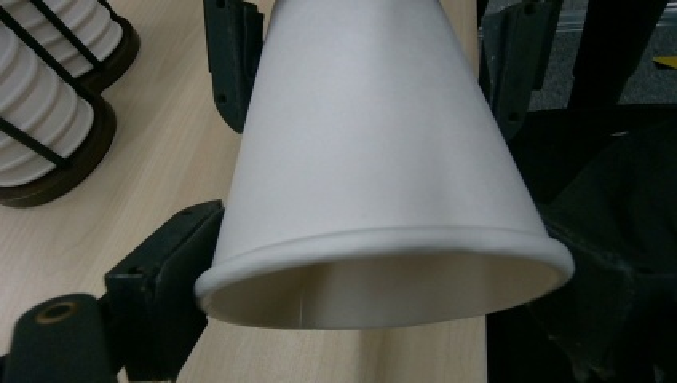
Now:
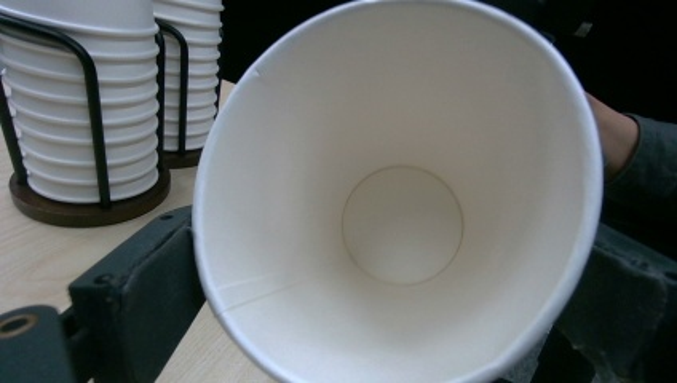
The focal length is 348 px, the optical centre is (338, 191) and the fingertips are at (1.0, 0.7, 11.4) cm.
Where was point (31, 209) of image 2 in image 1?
[13, 202]
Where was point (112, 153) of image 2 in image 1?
[18, 117]
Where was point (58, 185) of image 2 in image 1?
[7, 172]
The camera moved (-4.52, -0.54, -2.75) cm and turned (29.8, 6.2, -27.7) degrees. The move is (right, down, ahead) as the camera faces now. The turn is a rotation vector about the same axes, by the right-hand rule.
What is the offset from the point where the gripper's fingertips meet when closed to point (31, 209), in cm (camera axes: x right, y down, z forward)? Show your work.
Same point in image 1: (13, 202)
Lens distortion: small
With the camera's turn undone = (13, 202) rotated by (-29.8, -6.2, 27.7) degrees = (-85, 206)
Shift in x = -85 - 31 = -116 px
Pixels from centre = -85 - 338 = -423 px
Depth = (focal length · move right - pixels from centre · move ahead) / shift = (348 · (-4.52) - (-423) · (-2.75)) / (-116) = (-1572.96 - 1163.25) / (-116) = -2736.21 / (-116) = 23.6 cm
Right of the camera ≈ -21.1 cm
Down from the camera ≈ 1.2 cm
From the fingertips = (right, down, depth) - fingertips = (-21.1, 1.2, 23.6) - (1.0, 0.7, 11.4) = (-22.1, 0.5, 12.2) cm
Between the fingers? no
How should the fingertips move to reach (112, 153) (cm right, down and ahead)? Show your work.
Same point in image 1: (18, 117)
Lens distortion: small
With the camera's turn undone = (18, 117) rotated by (-29.8, -6.2, 27.7) degrees = (7, 141)
Shift in x = 7 - 112 = -105 px
Pixels from centre = 7 - 338 = -331 px
Depth = (focal length · move right - pixels from centre · move ahead) / shift = (348 · (-4.52) - (-331) · (-2.75)) / (-105) = (-1572.96 - 910.25) / (-105) = -2483.21 / (-105) = 23.6 cm
Right of the camera ≈ -15.5 cm
Down from the camera ≈ -2.6 cm
From the fingertips = (right, down, depth) - fingertips = (-15.5, -2.6, 23.6) - (1.0, 0.7, 11.4) = (-16.5, -3.3, 12.2) cm
Between the fingers? no
